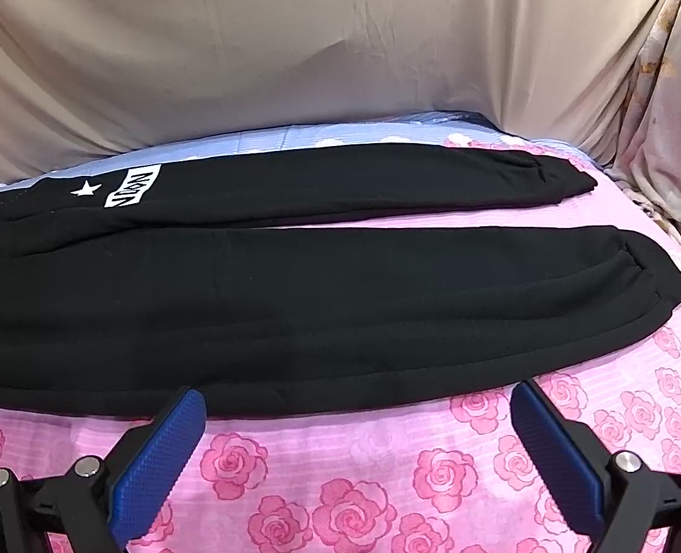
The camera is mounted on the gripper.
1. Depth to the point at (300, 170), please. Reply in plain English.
Its depth is about 411 mm.
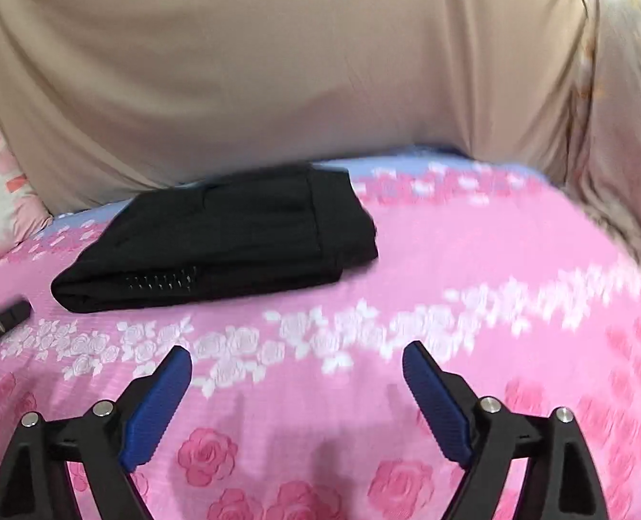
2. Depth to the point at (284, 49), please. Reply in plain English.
Its depth is about 349 mm.
